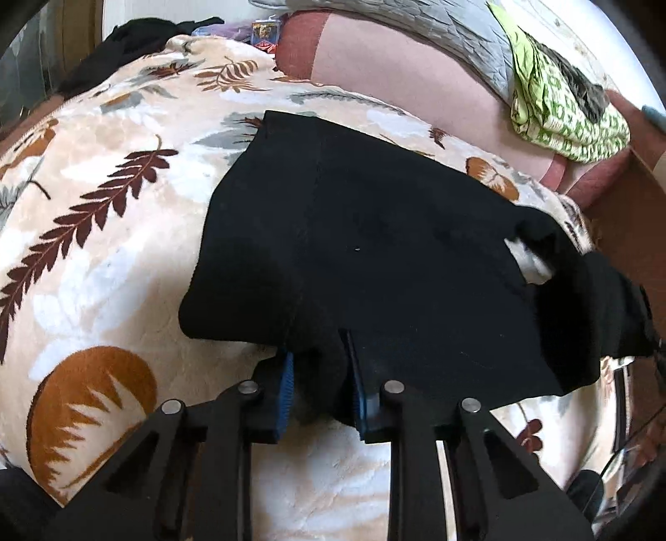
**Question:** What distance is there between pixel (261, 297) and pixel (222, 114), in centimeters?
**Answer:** Around 23.8 cm

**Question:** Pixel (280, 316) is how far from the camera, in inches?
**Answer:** Around 4.8 in

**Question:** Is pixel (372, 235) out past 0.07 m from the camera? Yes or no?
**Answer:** Yes

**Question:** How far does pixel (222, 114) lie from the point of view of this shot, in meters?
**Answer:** Around 0.238 m

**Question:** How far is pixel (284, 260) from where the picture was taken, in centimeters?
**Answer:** Around 13.9 cm

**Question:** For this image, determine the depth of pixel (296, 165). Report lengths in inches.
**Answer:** Around 7.5 in

